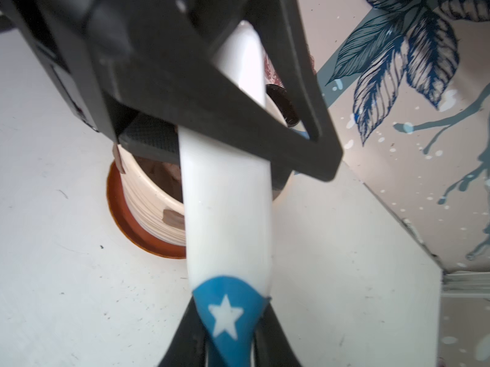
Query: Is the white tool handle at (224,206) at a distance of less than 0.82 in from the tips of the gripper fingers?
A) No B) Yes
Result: A
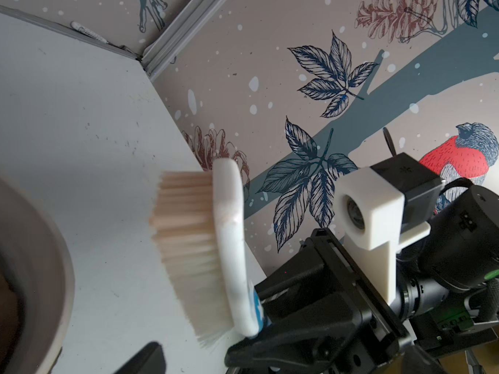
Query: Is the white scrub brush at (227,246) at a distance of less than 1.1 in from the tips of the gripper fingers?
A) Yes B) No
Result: B
